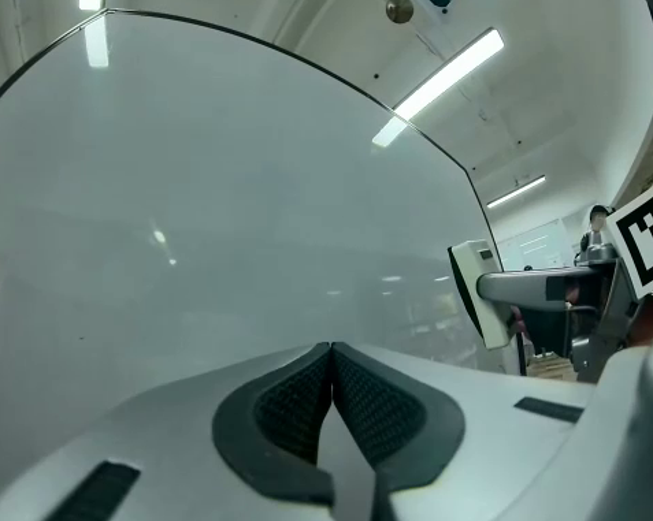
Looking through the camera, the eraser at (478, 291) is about 15.9 centimeters away.
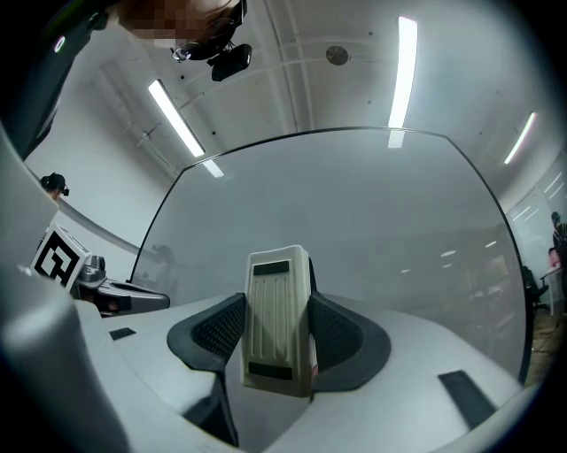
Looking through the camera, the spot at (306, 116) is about 165.6 centimeters away.
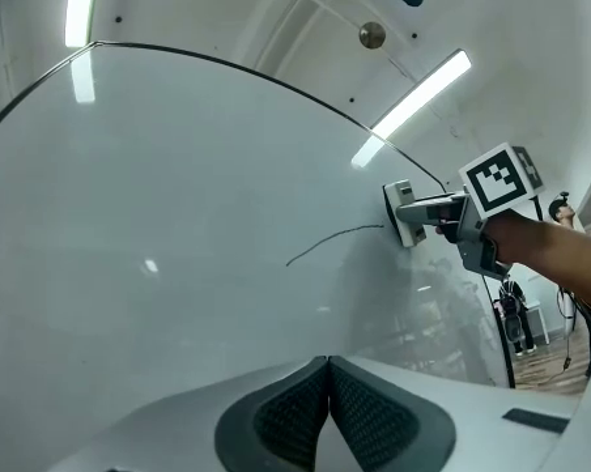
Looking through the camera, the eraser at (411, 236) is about 29.3 centimeters away.
